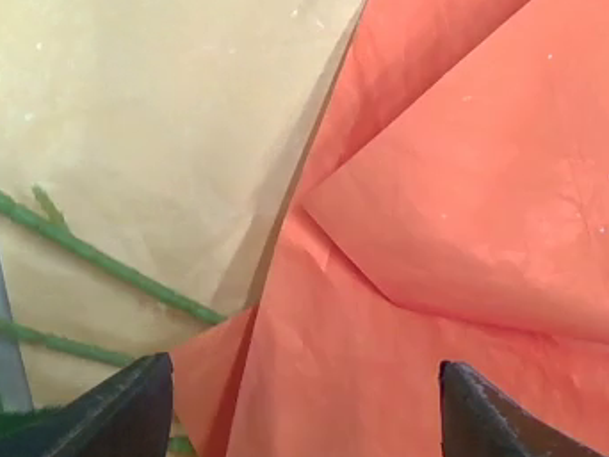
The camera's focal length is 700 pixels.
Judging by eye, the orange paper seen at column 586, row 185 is twenty-two centimetres from the camera.
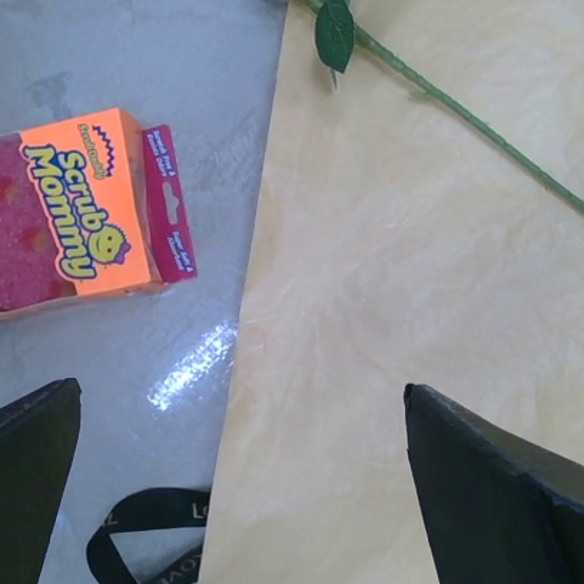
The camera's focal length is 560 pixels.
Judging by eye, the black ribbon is thirty-five centimetres from the camera.
